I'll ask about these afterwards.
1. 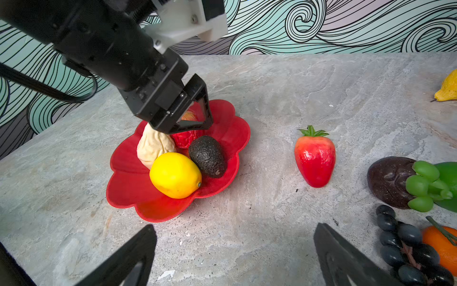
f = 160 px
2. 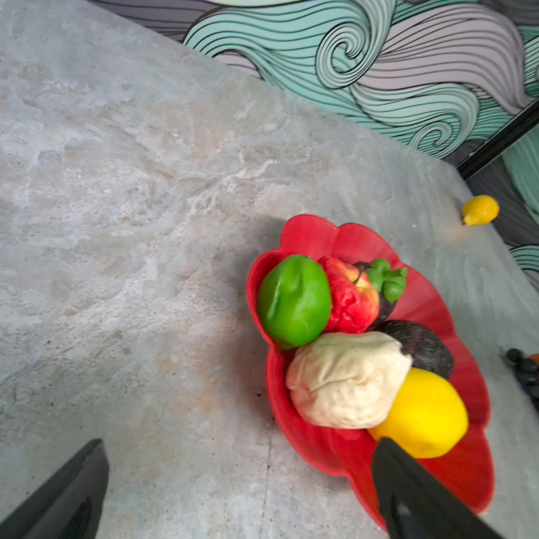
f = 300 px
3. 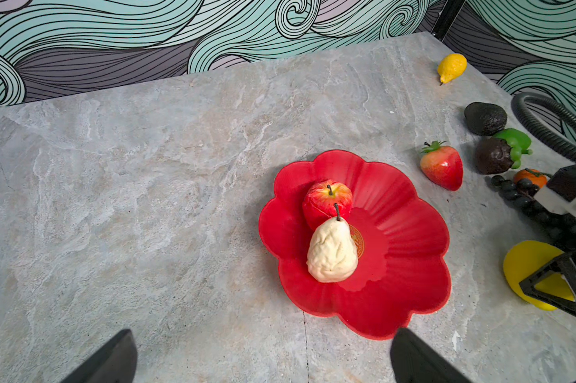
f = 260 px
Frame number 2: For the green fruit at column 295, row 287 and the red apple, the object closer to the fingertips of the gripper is the green fruit.
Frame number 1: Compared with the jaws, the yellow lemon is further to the left in the image.
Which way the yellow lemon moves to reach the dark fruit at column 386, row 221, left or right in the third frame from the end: right.
